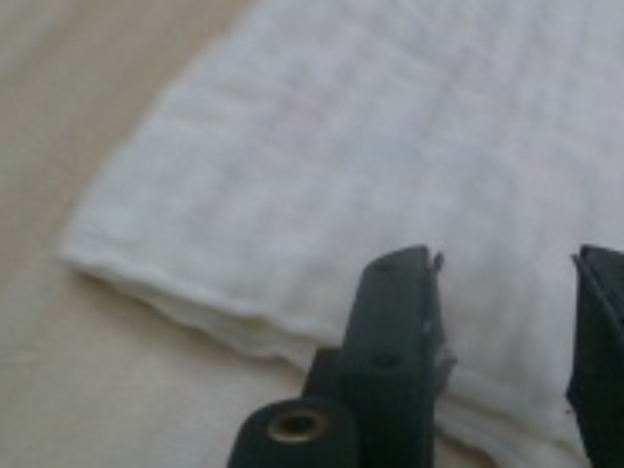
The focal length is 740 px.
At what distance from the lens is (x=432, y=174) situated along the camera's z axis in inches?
5.70

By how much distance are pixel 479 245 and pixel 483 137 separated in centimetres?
2.9

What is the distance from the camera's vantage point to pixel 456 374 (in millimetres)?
102

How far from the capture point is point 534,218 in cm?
14.0

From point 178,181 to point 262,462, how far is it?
84 millimetres

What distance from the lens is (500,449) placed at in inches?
4.40

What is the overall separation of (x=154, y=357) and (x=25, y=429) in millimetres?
21

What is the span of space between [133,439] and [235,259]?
0.110ft

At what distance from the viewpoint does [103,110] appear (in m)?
0.149

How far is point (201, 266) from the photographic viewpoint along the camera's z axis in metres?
0.131

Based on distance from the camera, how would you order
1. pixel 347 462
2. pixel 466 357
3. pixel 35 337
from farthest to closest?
pixel 35 337 > pixel 466 357 > pixel 347 462

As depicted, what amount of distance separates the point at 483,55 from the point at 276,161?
0.055m

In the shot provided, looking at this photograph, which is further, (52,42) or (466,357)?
(52,42)

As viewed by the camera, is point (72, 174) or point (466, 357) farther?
point (72, 174)

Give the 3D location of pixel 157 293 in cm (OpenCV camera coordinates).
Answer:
(-2.5, 1.0, 12.9)

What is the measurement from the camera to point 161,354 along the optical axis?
0.409 ft

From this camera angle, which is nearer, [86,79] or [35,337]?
[35,337]

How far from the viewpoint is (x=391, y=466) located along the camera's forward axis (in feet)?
0.234

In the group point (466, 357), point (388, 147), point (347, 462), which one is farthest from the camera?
point (388, 147)

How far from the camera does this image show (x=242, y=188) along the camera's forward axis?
14.0 centimetres

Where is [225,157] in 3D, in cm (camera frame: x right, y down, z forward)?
(-1.6, -1.4, 14.5)

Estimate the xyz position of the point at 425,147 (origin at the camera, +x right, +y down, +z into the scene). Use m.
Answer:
(0.023, -0.018, 0.149)

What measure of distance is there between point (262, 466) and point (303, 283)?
0.065 meters
